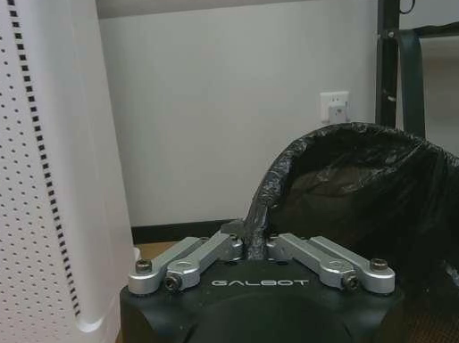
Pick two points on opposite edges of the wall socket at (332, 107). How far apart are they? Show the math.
Actual span ~ 7.9 cm
Edge pixels: (320, 108), (348, 107)
Apparent span = sqrt((348 - 320)**2 + (108 - 107)**2) = 28 px
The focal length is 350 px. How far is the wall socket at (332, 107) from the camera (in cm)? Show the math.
Distance from the camera = focal length * actual span / apparent span = 350 * 7.9 / 28 = 98.8 cm
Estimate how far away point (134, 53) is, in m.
0.983
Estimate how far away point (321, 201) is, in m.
0.269
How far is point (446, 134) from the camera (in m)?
1.063
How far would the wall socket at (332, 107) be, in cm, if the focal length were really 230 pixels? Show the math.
Distance from the camera = focal length * actual span / apparent span = 230 * 7.9 / 28 = 64.9 cm
